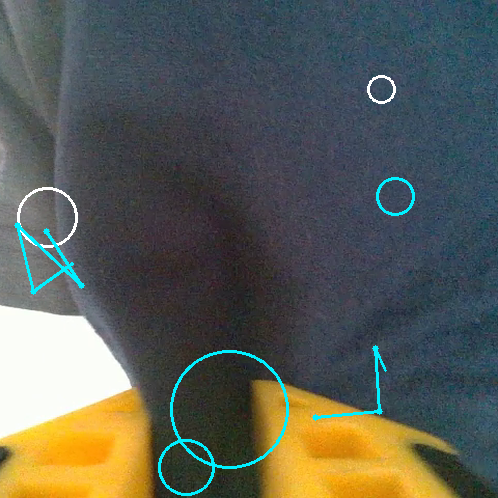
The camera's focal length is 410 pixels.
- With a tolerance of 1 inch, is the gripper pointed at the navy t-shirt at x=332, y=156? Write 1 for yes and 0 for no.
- 0
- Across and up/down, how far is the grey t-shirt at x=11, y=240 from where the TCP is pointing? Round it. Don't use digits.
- Two inches left, one inch up
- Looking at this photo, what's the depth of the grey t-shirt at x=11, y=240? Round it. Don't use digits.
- Five inches
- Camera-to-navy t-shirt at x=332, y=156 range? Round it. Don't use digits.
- Four inches
